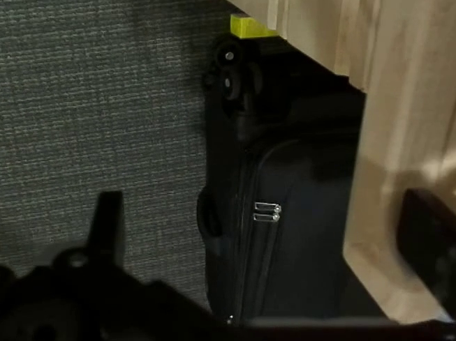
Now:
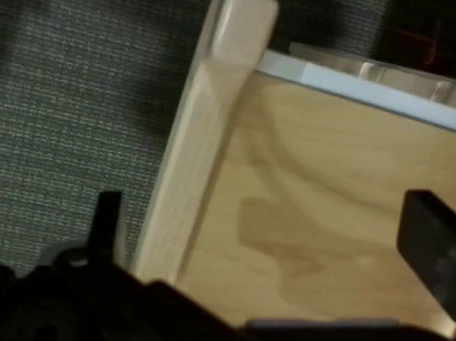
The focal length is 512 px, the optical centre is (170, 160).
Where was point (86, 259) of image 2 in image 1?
on the gripper
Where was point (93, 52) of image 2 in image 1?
out of view
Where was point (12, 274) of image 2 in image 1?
on the gripper
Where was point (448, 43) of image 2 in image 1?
out of view
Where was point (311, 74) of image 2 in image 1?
out of view
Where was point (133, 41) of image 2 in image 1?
out of view
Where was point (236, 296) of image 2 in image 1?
out of view
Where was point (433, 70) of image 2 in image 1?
out of view
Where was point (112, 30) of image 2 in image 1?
out of view
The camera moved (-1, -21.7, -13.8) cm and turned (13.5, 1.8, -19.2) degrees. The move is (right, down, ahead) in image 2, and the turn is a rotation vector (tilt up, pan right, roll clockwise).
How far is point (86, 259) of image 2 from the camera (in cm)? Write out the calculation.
In image 1: it moves with the camera, so can't triangulate
Depth by eye ≈ 11.4 cm
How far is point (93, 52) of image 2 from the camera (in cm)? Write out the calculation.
In image 1: out of view, so can't triangulate
Depth by eye ≈ 87.5 cm
